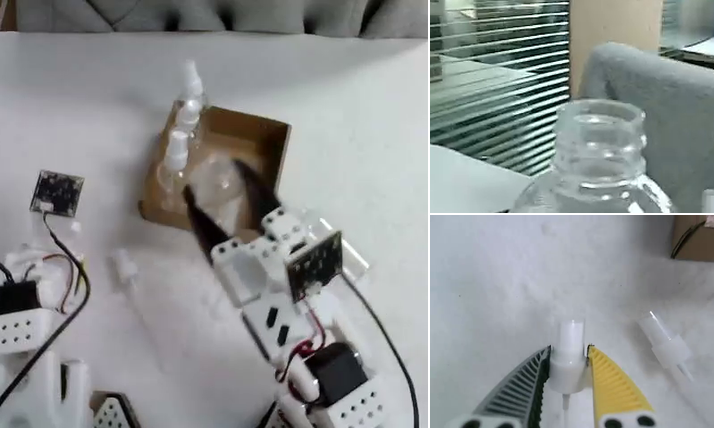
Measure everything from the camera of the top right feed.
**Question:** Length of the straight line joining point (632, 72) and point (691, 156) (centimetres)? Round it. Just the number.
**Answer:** 11

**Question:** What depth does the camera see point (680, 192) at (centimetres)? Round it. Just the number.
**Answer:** 55

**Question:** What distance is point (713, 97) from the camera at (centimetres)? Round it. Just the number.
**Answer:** 50

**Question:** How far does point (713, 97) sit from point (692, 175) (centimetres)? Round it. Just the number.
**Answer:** 9

